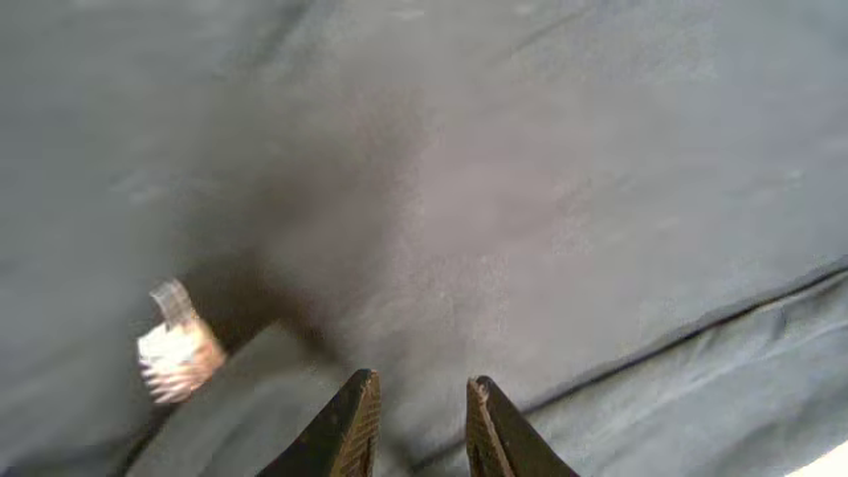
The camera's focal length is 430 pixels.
Does reaching the grey garment at (505, 178) mean moving the hand left or right?

Right.

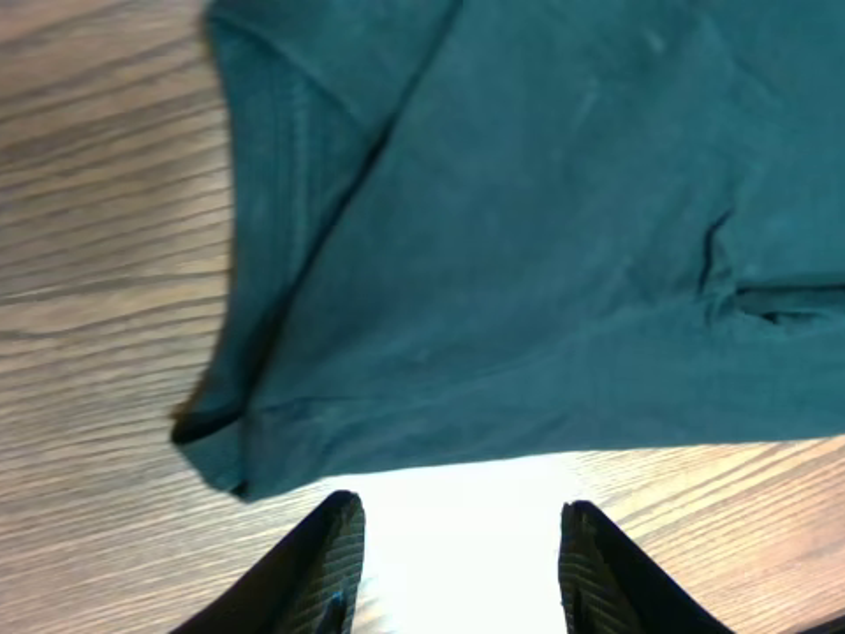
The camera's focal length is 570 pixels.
Does reaching the dark fabric at (632, 221) mean moving the hand left or right?

Right.

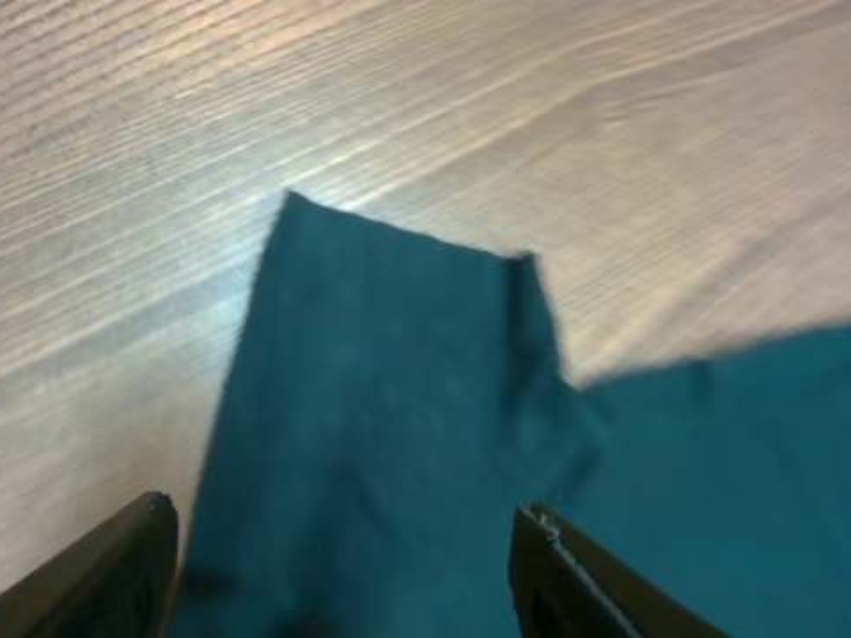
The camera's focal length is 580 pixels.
Does reaching the dark fabric at (406, 426) mean moving the hand left or right?

Right.

